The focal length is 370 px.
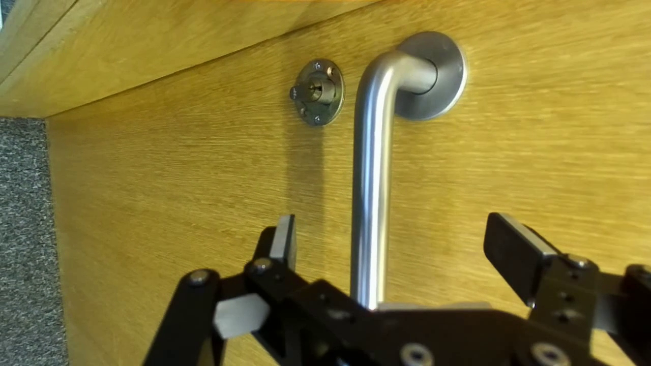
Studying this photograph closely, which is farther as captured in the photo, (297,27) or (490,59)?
(297,27)

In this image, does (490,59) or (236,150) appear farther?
(236,150)

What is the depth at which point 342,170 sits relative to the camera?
26.0 centimetres

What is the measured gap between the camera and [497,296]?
0.19 metres

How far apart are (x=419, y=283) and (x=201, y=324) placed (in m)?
0.16

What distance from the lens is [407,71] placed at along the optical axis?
0.578 ft

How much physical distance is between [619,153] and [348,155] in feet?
0.48

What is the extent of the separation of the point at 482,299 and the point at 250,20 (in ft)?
0.74

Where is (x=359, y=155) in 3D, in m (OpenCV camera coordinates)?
(0.016, -0.014, 0.173)

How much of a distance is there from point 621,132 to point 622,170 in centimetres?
1.6

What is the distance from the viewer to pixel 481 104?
0.19 m

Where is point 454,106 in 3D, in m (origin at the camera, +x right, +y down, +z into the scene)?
(0.068, -0.042, 0.198)

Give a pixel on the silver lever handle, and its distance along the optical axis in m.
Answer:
(371, 193), 0.172 m

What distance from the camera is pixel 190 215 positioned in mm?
433

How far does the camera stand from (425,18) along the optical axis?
204mm

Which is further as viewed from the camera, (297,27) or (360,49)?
(297,27)

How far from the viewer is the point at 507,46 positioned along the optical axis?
17.7 centimetres

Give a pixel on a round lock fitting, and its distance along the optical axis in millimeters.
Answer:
(320,92), 245 millimeters

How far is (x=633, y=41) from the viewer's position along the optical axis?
146mm
